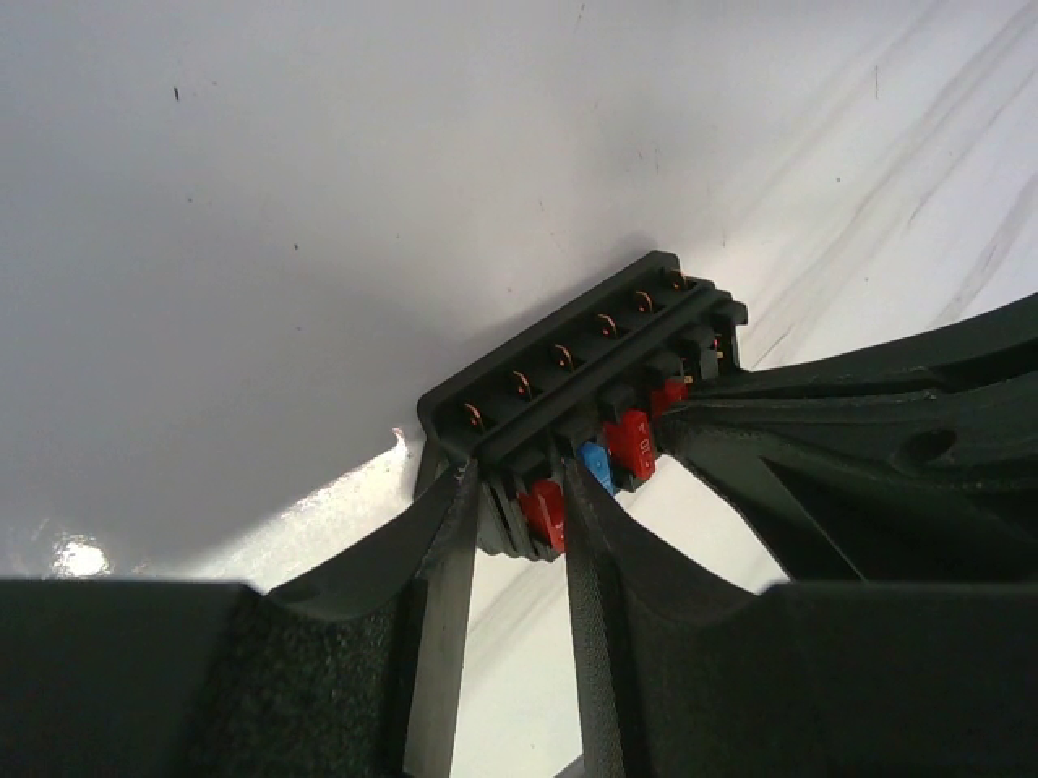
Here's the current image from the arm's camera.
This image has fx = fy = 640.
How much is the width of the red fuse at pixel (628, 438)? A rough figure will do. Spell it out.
Eleven millimetres
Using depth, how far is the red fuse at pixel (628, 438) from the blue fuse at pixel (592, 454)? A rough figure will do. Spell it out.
Ten millimetres
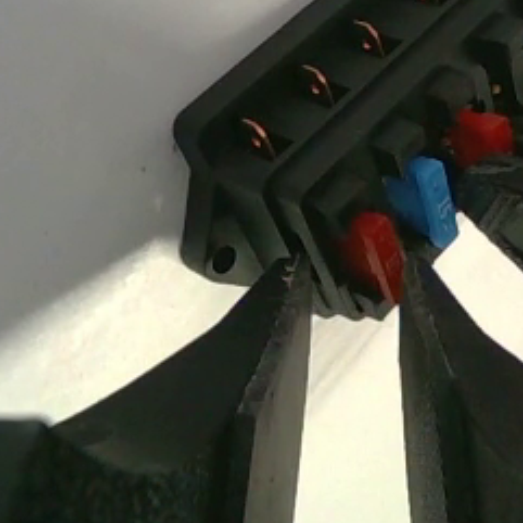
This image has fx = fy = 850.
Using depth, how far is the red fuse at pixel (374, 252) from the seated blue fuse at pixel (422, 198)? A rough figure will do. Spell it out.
Fourteen millimetres
